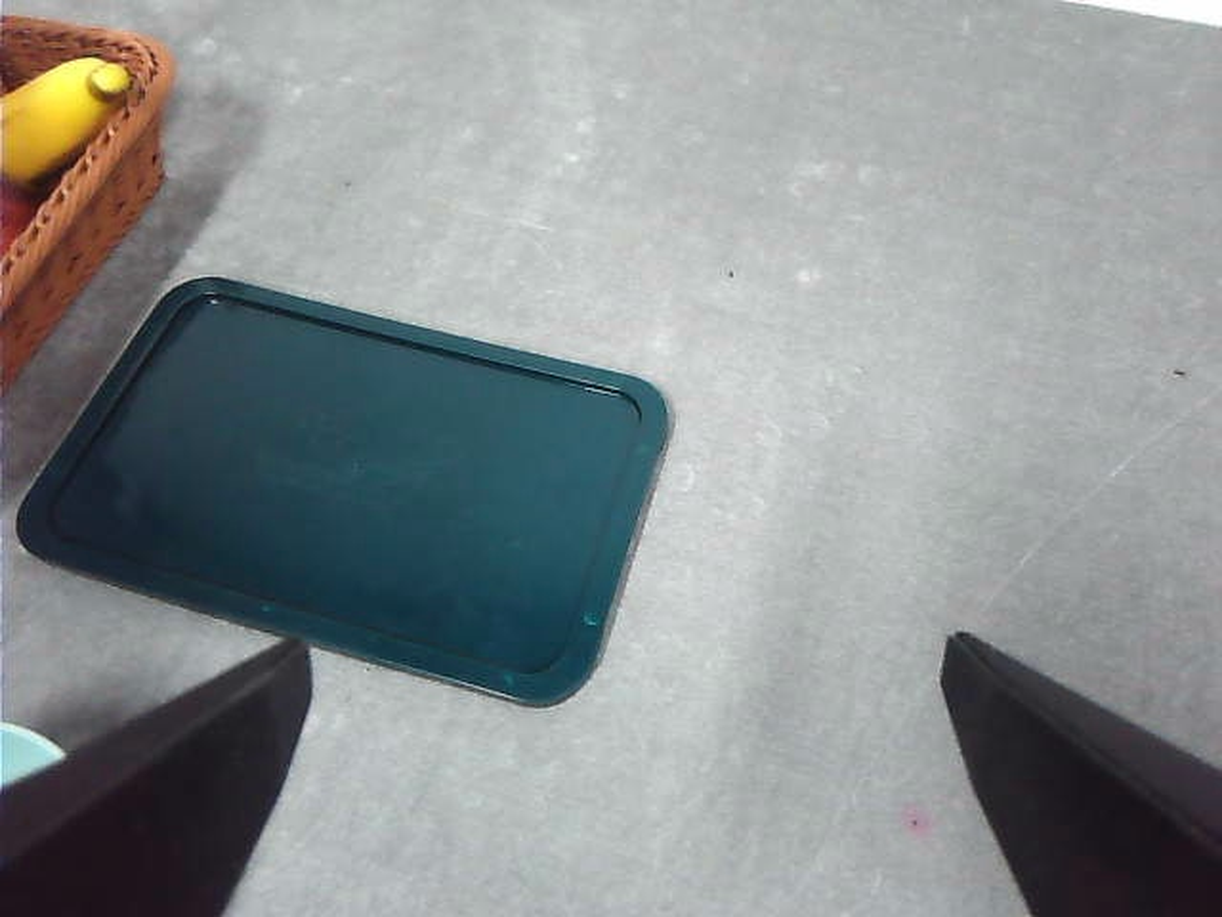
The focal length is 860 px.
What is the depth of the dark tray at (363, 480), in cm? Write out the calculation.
True size ≈ 27.4 cm
Edge pixels: (88, 404), (633, 556)
Size in the image = √((633 − 88)² + (556 − 404)²) = 566 px
Depth = focal length × true size ÷ size in the image = 860 × 27.4 ÷ 566 = 41.6 cm
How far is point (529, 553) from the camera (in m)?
0.380
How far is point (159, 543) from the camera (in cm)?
38.3
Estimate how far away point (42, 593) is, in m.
0.376
